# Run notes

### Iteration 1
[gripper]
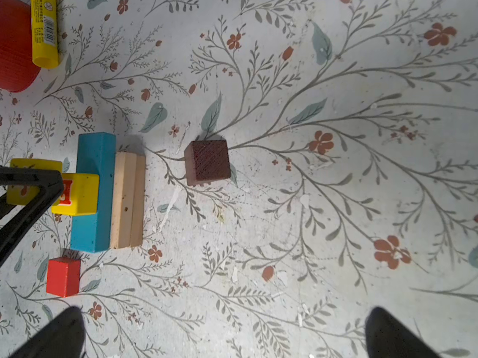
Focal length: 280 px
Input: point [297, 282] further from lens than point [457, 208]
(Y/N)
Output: Y.
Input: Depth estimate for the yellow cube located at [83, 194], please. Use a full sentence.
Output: The yellow cube located at [83, 194] is at a depth of 0.207 m.
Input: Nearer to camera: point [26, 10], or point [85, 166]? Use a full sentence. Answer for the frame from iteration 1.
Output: Measured from the camera, the closer of point [26, 10] and point [85, 166] is point [85, 166].
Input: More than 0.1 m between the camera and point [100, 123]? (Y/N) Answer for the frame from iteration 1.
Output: Y.

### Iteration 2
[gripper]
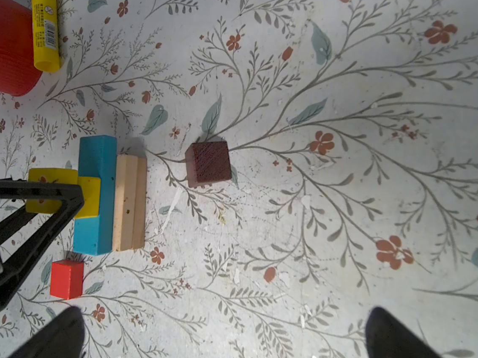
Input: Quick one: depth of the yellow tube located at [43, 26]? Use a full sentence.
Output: The picture puts the yellow tube located at [43, 26] at a depth of 0.304 m.
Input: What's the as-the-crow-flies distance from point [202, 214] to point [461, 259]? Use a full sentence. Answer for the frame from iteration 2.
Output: Point [461, 259] lies at a distance from point [202, 214] of about 0.168 m.
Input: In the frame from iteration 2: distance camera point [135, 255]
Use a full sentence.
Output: The depth of point [135, 255] is 0.260 m.
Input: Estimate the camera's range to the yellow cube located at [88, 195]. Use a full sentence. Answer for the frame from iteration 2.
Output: The range from the camera to the yellow cube located at [88, 195] is 0.212 m.
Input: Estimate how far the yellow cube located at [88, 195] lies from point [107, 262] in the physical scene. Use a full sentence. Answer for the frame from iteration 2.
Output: The actual distance between point [107, 262] and the yellow cube located at [88, 195] is close to 0.089 m.
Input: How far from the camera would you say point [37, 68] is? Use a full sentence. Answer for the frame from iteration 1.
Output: In camera coordinates, point [37, 68] has a depth of 0.328 m.
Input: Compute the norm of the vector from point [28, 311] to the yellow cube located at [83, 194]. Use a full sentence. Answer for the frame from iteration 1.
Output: Point [28, 311] and the yellow cube located at [83, 194] are 0.202 m apart.
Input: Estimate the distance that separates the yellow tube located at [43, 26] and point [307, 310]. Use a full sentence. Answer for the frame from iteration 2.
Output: The estimated distance from point [307, 310] to the yellow tube located at [43, 26] is 0.378 m.
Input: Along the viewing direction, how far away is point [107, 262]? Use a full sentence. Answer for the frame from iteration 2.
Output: The camera is separated from point [107, 262] by 0.274 m.
